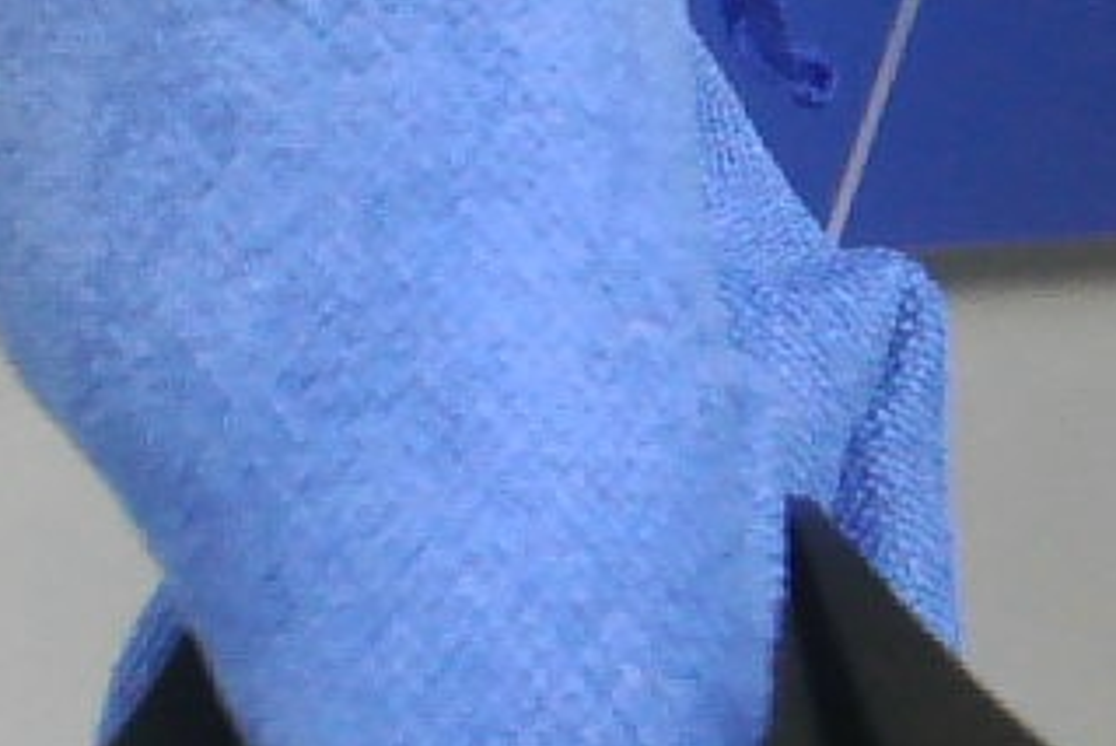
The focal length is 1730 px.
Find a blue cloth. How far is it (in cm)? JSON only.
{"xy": [383, 236], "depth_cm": 9.0}
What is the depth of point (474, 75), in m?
0.095
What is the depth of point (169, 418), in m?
0.090
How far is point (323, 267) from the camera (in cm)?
9.0
